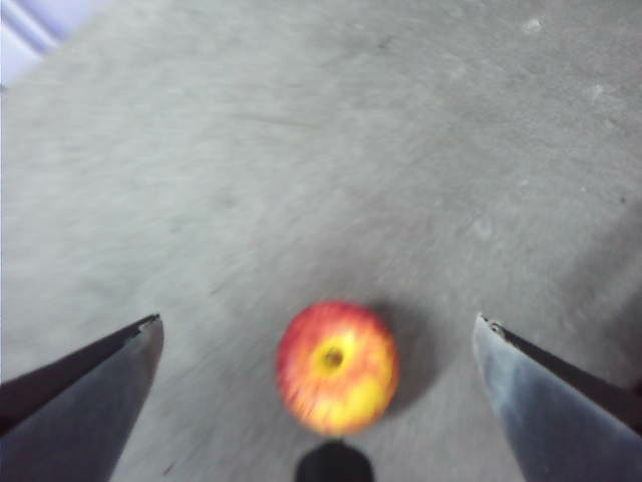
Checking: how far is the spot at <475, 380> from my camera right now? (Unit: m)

About 0.273 m from the camera.

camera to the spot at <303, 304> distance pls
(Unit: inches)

Roughly 12.7 in from the viewpoint.

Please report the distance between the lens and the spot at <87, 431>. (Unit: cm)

Depth: 9.2 cm.

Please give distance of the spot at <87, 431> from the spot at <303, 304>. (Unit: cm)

Around 23.3 cm, point to point.

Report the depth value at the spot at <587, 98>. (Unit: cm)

Around 31.9 cm.

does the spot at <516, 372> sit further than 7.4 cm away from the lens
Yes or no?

Yes.

